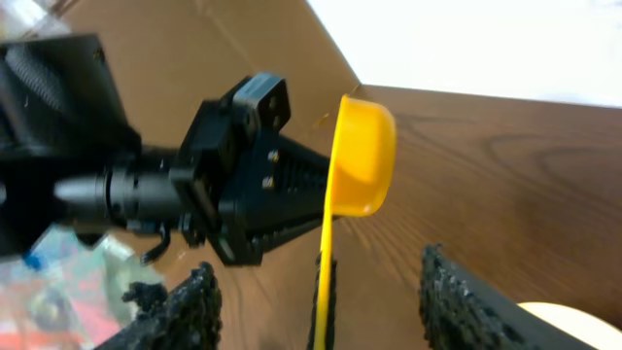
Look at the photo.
How far must you still advance to be level with the yellow scoop (inches)?
=> 2.5 in
Is the yellow scoop rightward of where the gripper currently is?
=> yep
